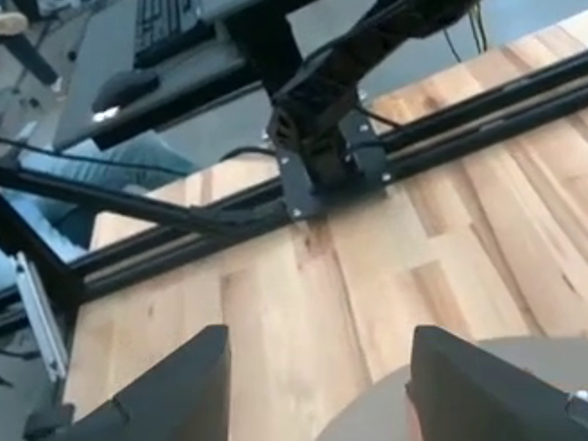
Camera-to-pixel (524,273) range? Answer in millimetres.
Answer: ~518 mm.
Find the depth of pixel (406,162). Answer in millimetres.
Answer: ~666 mm.
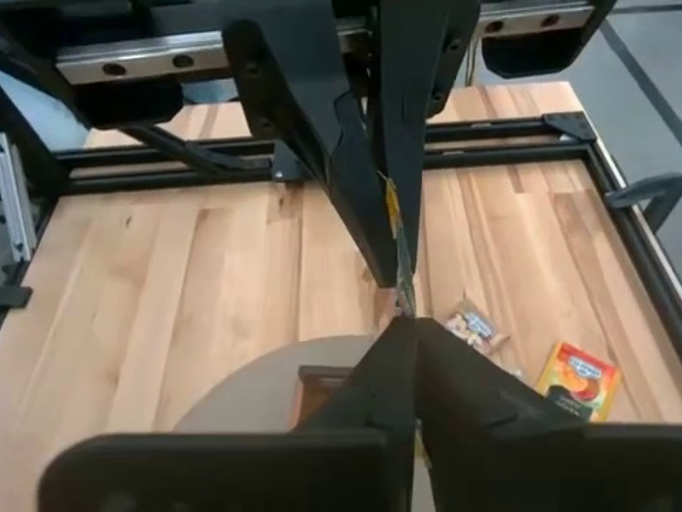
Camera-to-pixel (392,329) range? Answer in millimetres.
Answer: ~95 mm.
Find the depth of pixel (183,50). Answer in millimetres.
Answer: ~141 mm.
